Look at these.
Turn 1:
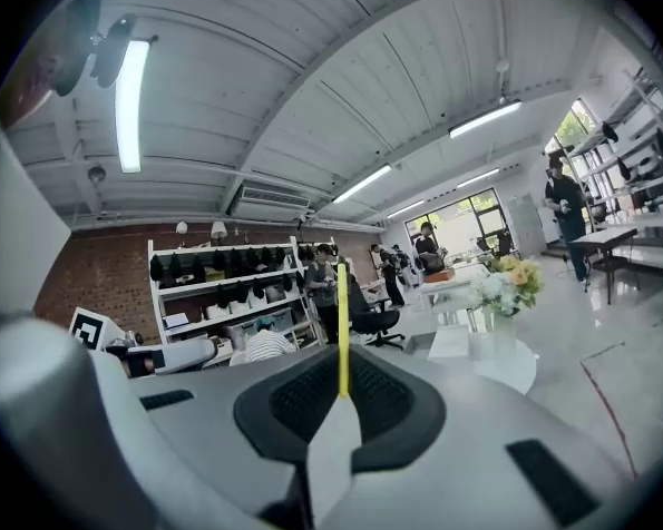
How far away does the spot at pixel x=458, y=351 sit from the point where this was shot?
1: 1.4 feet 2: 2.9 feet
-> 1
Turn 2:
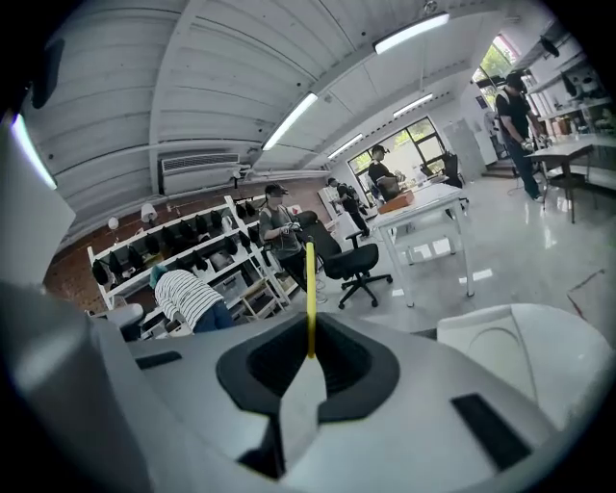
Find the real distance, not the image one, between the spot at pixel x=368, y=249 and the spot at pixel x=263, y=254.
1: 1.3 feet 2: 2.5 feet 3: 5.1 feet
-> 3
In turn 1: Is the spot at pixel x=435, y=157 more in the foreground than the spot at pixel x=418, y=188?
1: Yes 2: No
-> 1
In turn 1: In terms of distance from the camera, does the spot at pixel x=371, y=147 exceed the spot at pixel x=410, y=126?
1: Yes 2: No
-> 1
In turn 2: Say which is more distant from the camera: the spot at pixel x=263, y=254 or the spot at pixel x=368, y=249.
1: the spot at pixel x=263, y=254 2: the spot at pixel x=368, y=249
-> 1
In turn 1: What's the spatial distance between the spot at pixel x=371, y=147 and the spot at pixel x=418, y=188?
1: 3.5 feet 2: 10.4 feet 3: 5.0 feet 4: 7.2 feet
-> 4
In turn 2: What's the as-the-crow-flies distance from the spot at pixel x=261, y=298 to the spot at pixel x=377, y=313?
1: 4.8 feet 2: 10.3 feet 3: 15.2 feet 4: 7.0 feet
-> 1
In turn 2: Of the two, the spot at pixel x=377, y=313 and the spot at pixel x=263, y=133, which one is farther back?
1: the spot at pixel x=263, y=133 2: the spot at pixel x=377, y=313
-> 1
